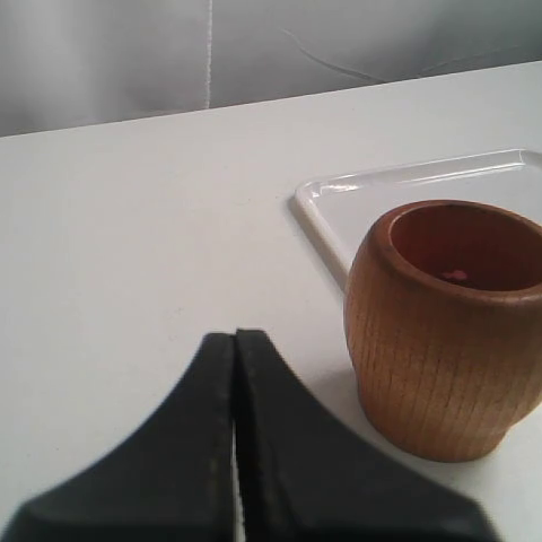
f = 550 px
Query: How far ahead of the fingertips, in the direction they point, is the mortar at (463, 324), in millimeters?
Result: ~94 mm
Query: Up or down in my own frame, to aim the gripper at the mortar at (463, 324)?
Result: down
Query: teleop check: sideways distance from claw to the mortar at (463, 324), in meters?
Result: right: 0.091 m
